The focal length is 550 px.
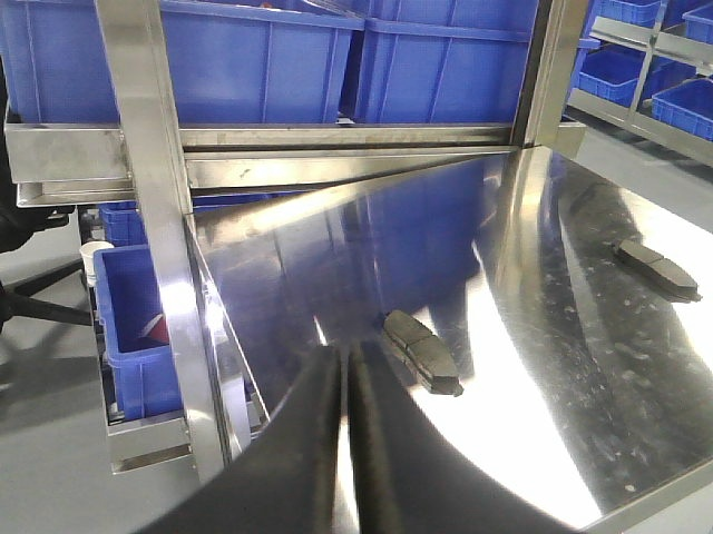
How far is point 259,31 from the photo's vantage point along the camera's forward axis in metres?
0.74

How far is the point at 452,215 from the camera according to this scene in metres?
0.74

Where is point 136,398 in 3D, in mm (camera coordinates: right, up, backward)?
(-352, -266, -944)

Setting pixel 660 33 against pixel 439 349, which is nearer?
pixel 439 349

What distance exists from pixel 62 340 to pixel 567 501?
1.58 meters

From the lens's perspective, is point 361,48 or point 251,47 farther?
point 361,48

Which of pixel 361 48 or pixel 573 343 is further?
pixel 361 48

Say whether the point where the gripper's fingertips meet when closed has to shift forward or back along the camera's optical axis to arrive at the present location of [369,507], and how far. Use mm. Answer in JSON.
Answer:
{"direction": "back", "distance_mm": 48}

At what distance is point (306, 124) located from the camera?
842 mm

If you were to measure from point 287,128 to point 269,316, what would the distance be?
326mm

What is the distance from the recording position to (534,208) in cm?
75.6

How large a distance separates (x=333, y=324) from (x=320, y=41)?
0.44 metres

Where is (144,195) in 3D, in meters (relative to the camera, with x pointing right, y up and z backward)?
(-0.244, 0.059, -0.677)

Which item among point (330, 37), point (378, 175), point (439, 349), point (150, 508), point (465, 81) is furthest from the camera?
point (150, 508)

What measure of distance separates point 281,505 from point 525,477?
39.8 centimetres

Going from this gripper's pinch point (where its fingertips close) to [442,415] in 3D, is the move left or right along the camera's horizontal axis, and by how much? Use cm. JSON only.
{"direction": "right", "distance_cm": 8.2}

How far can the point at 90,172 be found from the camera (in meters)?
0.69

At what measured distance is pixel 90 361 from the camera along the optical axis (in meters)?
1.57

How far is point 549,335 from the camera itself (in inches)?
21.12

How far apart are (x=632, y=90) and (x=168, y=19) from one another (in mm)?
3023

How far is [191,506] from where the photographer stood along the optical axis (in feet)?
0.20

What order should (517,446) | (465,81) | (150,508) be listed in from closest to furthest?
(517,446), (465,81), (150,508)

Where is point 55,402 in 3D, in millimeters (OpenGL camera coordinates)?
(-750, -415, -1447)

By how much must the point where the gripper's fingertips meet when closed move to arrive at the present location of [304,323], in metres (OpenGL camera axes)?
(-0.038, -0.050, -0.427)

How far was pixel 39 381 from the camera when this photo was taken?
1.50m

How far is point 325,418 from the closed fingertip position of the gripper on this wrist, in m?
0.04

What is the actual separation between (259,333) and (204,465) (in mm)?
580
